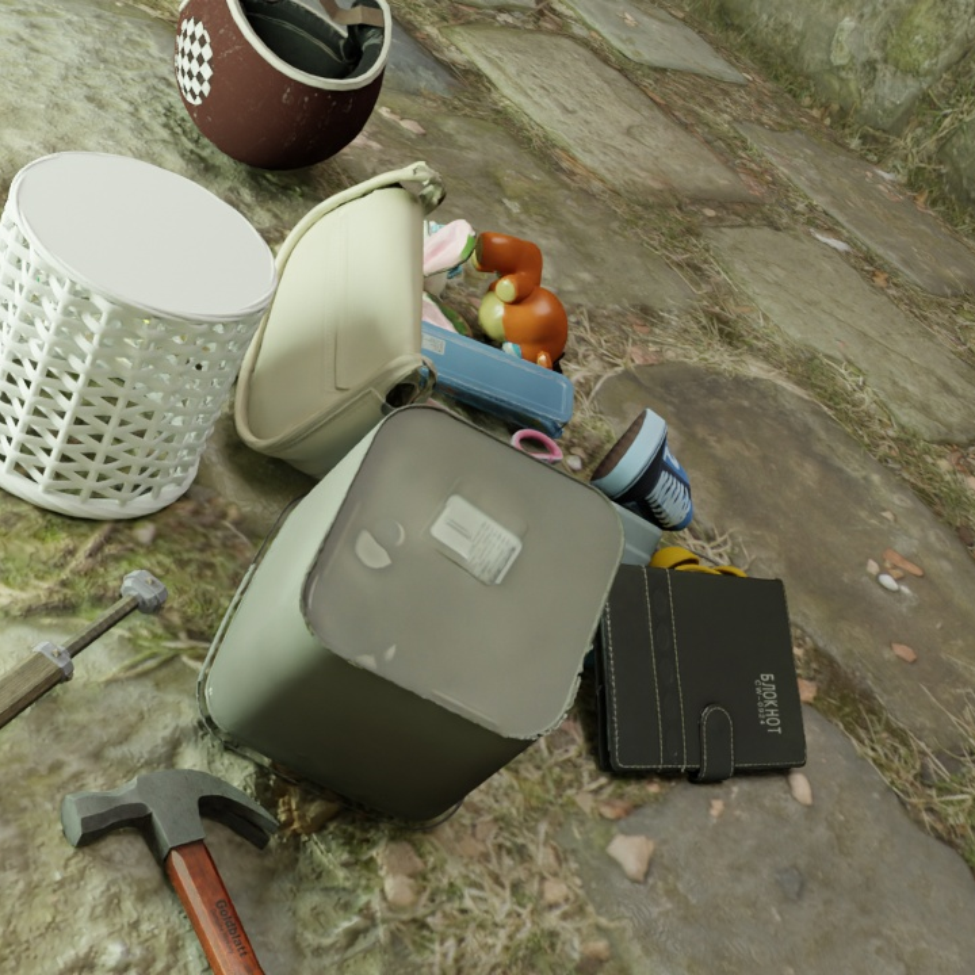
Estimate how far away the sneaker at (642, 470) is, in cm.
111.6
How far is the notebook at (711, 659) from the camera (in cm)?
99.2
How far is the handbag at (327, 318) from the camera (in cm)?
101.2
